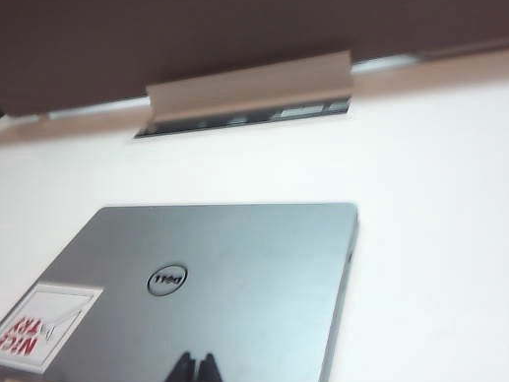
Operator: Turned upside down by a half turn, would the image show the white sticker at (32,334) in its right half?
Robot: yes
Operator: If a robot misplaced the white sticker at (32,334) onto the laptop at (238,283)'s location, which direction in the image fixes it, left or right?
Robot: left
